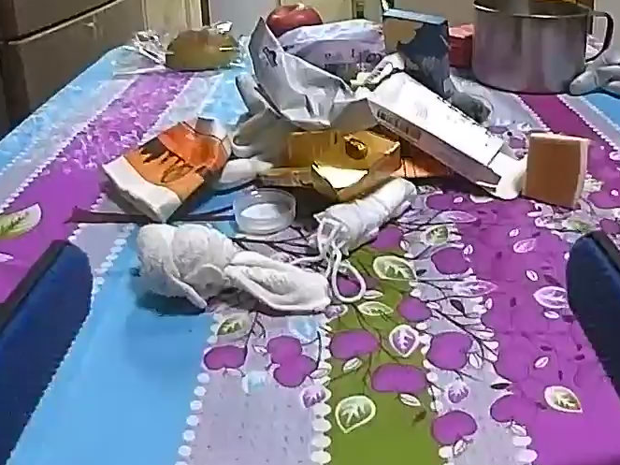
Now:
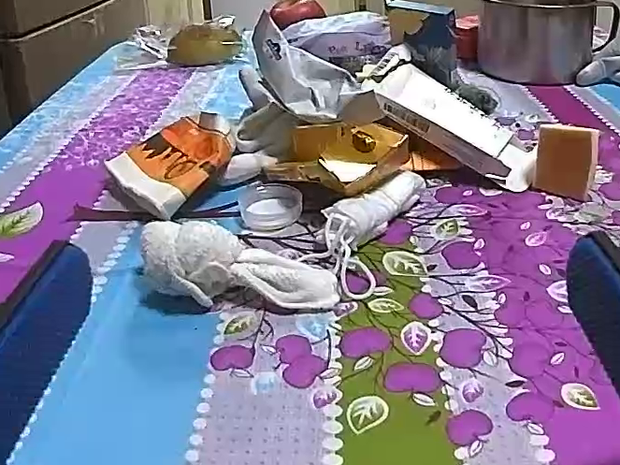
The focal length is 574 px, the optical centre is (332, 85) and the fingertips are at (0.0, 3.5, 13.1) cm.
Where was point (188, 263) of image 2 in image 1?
[183, 265]
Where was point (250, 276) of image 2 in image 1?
[243, 278]
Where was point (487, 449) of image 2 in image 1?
[471, 449]
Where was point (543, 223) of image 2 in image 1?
[532, 230]
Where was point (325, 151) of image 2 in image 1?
[319, 157]
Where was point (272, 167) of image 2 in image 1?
[267, 172]
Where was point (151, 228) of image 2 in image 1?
[148, 231]
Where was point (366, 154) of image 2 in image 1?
[358, 161]
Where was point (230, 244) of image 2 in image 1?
[225, 247]
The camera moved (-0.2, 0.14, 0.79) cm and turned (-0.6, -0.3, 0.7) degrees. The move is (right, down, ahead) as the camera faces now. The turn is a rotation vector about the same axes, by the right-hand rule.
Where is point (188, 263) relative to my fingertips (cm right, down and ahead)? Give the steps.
Same point in image 1: (183, 265)
Lens distortion: too large to triangulate
Estimated depth ≈ 26.5 cm
Right of the camera ≈ -7.1 cm
Down from the camera ≈ 8.7 cm
From the fingertips = (right, down, depth) - fingertips = (-7.1, 8.7, 26.5) - (0.0, 3.5, 13.1) = (-7.1, 5.2, 13.4) cm
Would the fingertips close on that exact spot? no
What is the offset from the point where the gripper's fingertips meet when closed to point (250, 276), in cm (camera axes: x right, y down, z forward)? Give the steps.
Same point in image 1: (243, 278)
Lens distortion: small
Without the rotation = (243, 278) rotated by (0.6, 0.3, -0.7) degrees = (249, 272)
Parallax in y = 272 - 276 = -4 px, too small to triangulate
Estimated depth ≈ 27.3 cm
Right of the camera ≈ -4.1 cm
Down from the camera ≈ 9.5 cm
From the fingertips = (right, down, depth) - fingertips = (-4.1, 9.5, 27.3) - (0.0, 3.5, 13.1) = (-4.1, 6.0, 14.2) cm
Would the fingertips close on that exact spot? no
